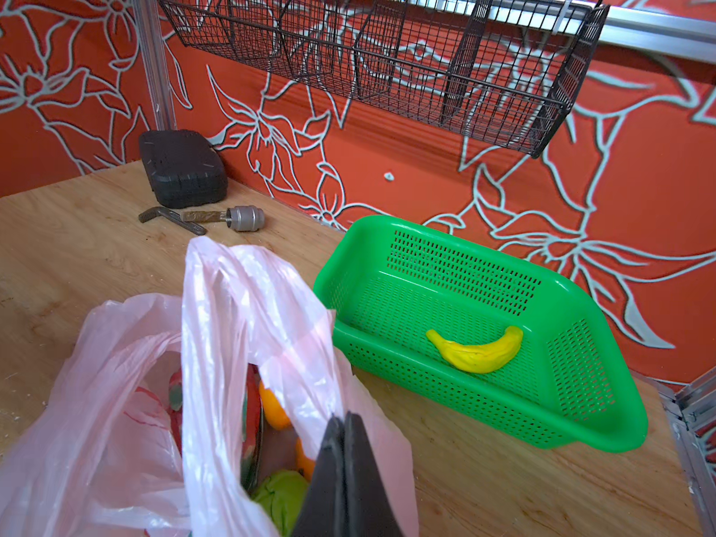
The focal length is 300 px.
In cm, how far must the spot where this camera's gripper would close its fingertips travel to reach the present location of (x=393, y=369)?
28.5

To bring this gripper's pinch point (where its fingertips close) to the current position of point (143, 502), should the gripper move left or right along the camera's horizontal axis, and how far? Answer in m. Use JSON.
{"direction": "left", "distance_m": 0.103}

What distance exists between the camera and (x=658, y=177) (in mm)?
404

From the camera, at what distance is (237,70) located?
614mm

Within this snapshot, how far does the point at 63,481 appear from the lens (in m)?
0.137

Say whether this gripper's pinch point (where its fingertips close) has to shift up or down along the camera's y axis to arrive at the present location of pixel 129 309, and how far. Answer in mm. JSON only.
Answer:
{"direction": "up", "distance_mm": 20}

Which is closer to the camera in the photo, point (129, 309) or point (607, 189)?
point (129, 309)

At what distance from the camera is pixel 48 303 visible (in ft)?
1.277

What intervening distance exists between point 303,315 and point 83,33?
0.827m

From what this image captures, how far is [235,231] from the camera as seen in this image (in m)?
0.576

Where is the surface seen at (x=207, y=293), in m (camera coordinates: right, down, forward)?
(-0.059, 0.009, 0.115)

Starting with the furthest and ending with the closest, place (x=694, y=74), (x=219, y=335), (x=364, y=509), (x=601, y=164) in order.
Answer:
(x=601, y=164), (x=694, y=74), (x=219, y=335), (x=364, y=509)

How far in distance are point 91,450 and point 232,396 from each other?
0.354 feet

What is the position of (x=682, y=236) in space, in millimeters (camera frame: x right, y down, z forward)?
(435, -40, 423)

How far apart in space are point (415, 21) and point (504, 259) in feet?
1.186

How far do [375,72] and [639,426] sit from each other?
53.4cm

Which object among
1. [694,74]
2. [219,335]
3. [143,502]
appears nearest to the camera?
[219,335]

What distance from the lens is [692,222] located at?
0.411 meters

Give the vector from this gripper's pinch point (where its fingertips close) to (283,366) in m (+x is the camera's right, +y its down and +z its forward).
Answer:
(-0.021, -0.015, 0.011)

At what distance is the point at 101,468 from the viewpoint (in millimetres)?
154

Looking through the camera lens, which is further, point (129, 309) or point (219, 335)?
point (129, 309)

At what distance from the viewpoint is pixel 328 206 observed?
2.197 feet

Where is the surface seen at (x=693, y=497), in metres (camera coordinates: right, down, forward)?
(0.390, 0.249, 0.376)

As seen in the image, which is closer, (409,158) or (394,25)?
(394,25)

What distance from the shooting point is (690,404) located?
497 millimetres

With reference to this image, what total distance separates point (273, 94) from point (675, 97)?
613 mm

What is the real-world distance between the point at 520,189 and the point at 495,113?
0.380 feet
